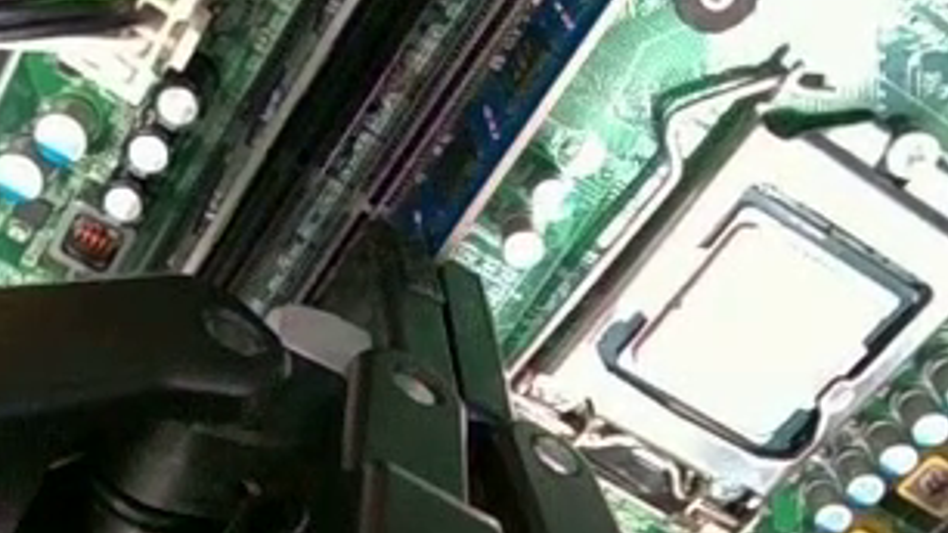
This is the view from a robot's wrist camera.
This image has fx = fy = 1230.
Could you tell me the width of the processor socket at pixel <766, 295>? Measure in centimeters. 5.6 centimeters wide.
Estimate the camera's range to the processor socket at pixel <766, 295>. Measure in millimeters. That's 188 millimeters.
